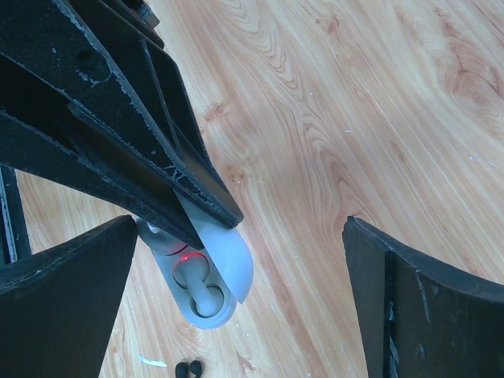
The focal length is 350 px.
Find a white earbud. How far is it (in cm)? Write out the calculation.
Position in the image: (192, 267)
Edge pixels: (184, 254), (212, 316)
Span in the image = √((212 − 184)² + (316 − 254)²) = 68 px
Real span ≈ 2.8 cm
Distance = focal length × real span ÷ span in the image = 350 × 2.8 ÷ 68 = 14.4 cm
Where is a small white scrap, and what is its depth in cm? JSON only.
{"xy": [156, 363], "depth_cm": 36.0}
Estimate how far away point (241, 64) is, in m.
0.442
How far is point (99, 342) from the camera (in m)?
0.114
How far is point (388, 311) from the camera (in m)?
0.097
